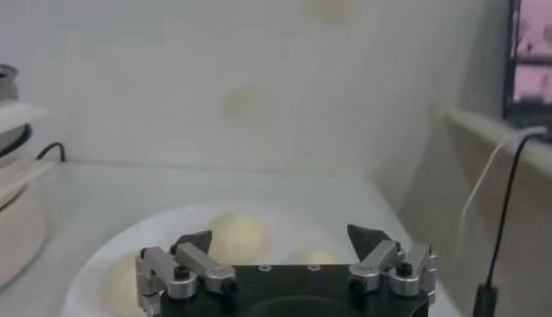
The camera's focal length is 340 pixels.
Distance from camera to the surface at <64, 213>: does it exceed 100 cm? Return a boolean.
False

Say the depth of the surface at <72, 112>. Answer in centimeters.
63.0 cm

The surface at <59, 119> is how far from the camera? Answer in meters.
0.633 m

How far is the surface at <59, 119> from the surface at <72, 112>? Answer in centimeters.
2.9 cm

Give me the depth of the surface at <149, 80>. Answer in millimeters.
615 mm

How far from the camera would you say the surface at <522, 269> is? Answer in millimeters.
841 mm

